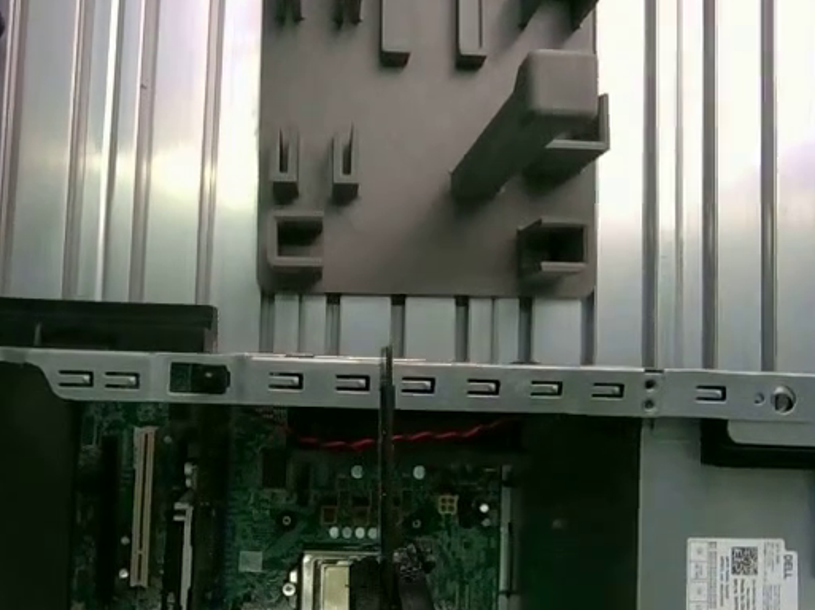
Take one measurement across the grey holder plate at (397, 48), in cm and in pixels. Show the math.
Physical span ≈ 20.1 cm
Opposite edges: (261, 123), (606, 123)
Span in pixels = 606 - 261 = 345 px
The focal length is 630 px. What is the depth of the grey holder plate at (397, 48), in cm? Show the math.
Depth = focal length * physical span / span in pixels = 630 * 20.1 / 345 = 36.7 cm
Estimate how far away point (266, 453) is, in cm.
36.2
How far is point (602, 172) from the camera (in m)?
0.396
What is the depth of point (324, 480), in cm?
36.3
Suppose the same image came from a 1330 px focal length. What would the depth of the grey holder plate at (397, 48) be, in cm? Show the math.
Depth = focal length * physical span / span in pixels = 1330 * 20.1 / 345 = 77.5 cm
